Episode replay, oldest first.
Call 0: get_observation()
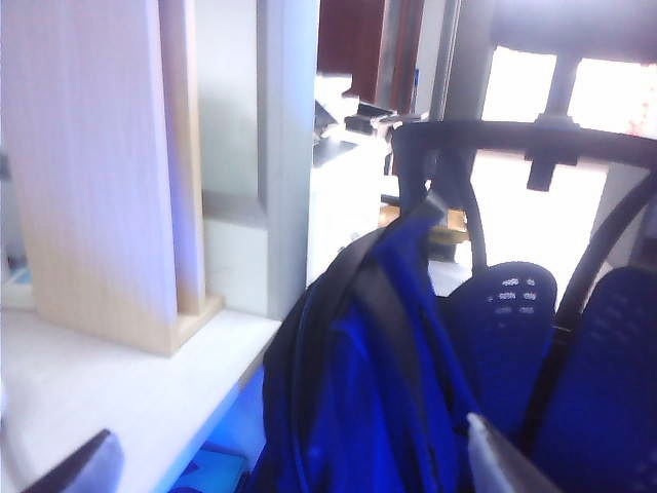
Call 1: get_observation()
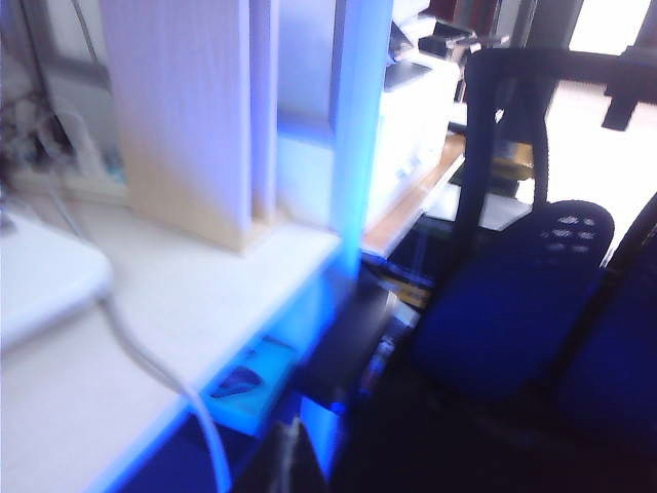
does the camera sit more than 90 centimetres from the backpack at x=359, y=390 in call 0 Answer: no
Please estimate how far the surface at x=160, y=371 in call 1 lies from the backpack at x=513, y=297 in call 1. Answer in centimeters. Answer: about 52.2 centimetres
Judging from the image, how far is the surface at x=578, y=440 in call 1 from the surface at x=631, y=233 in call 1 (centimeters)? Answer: about 34.7 centimetres
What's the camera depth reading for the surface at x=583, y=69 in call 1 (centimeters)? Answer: about 76.5 centimetres
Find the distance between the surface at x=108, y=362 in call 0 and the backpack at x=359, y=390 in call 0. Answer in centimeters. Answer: about 32.1 centimetres
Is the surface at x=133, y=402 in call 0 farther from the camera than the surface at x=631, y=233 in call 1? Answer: no
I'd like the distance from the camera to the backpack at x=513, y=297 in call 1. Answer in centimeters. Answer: about 72.1 centimetres
